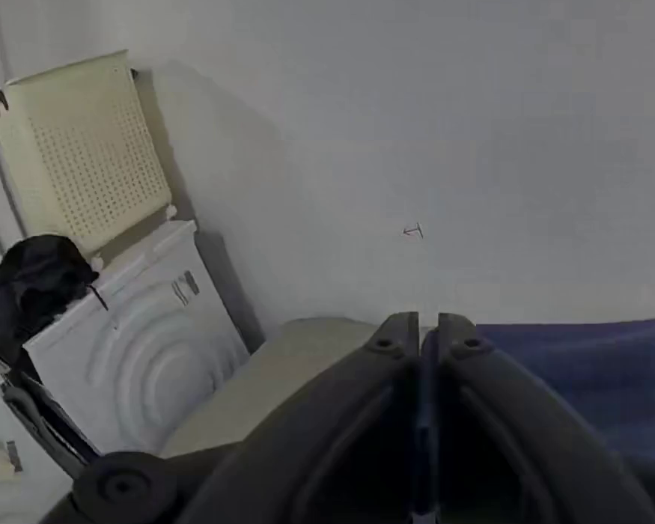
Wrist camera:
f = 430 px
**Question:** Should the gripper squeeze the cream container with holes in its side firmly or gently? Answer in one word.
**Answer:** Gently

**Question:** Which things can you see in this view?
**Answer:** A cream basket, a white panel with curved ridges, a crumpled black item, a beige surface, dark blue fabric, a pale wall and the dark gripper.

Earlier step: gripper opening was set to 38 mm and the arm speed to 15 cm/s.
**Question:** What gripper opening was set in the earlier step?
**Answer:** 38 mm

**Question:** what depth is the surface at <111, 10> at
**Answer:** about 104.7 cm

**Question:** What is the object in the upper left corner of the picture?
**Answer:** A cream perforated plastic basket

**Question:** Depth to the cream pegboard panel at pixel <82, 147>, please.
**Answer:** about 93.5 cm

